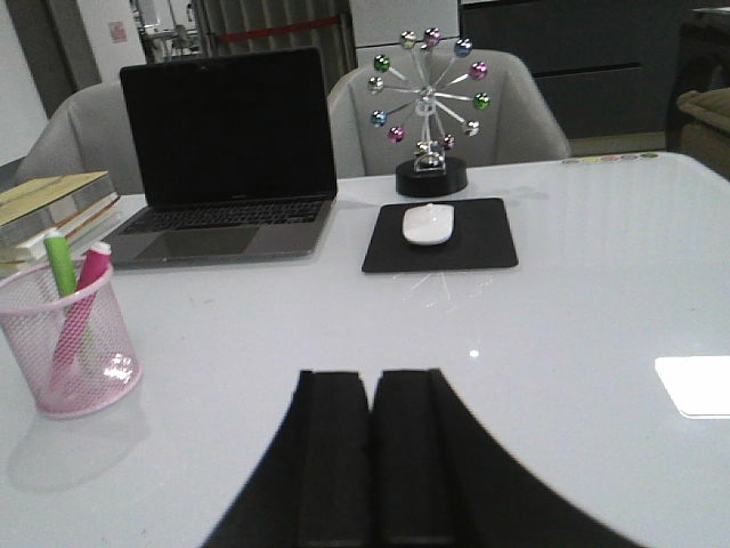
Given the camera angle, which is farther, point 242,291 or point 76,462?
point 242,291

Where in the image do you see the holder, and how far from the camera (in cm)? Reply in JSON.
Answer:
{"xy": [71, 341], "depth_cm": 41.2}

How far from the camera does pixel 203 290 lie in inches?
23.86

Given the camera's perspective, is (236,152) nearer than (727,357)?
No

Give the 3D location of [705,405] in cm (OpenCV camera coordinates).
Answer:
(22.4, 9.4, 36.9)

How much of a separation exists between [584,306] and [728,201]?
307mm

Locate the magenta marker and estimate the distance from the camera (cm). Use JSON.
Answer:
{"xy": [88, 274], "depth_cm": 42.6}

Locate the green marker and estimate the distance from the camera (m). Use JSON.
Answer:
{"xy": [58, 264], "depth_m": 0.445}

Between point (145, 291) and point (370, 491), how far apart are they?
58.6cm

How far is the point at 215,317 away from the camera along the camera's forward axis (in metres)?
0.549

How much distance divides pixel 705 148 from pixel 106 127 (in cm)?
145.3

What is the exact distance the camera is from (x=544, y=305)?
501 millimetres

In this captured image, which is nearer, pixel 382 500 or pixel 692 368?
pixel 382 500

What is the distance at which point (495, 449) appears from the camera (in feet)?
0.282

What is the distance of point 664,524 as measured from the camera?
0.968 feet

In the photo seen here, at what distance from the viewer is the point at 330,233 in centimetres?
71.3

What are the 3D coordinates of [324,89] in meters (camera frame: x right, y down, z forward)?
(-0.052, -0.241, 0.792)

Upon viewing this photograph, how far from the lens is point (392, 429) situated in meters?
0.097

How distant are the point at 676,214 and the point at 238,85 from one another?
589mm

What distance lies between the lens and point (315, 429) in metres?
0.096
